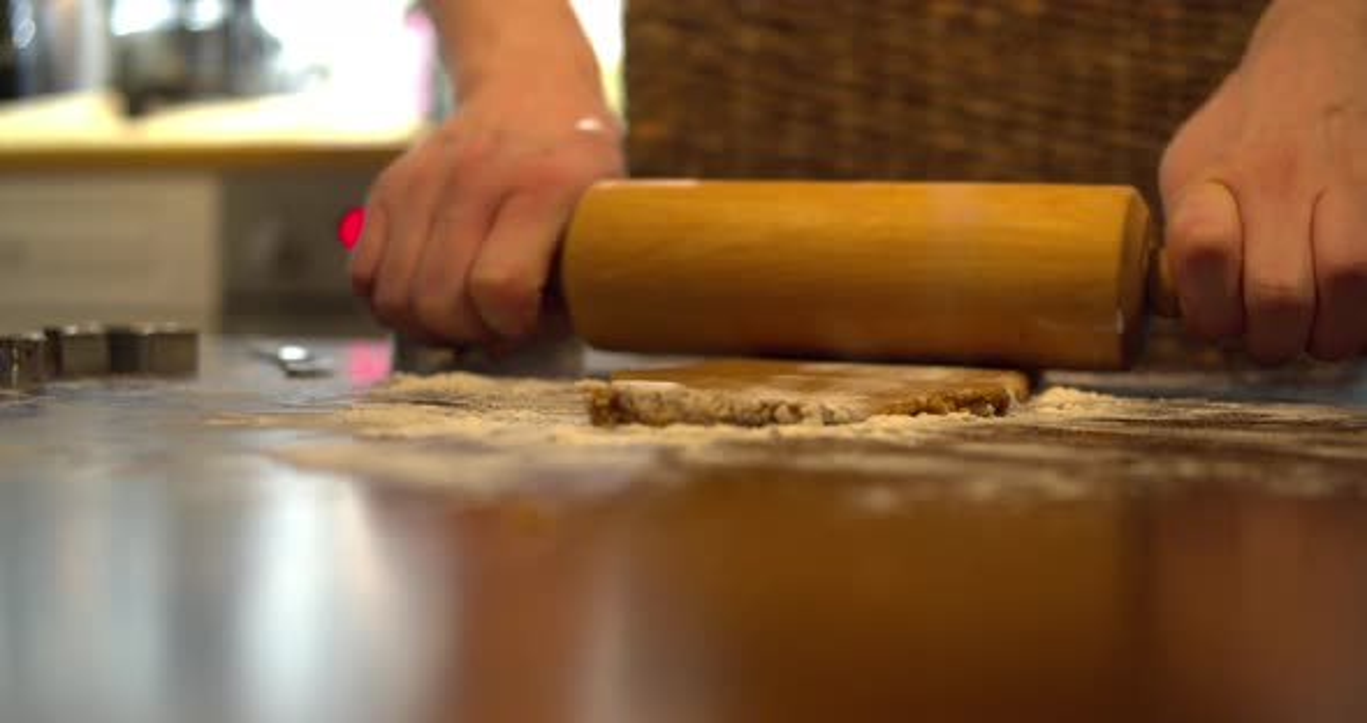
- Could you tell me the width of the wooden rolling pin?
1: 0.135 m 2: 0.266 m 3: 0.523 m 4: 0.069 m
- 4
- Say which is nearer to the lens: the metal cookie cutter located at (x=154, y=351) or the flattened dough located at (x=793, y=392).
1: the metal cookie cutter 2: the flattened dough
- 2
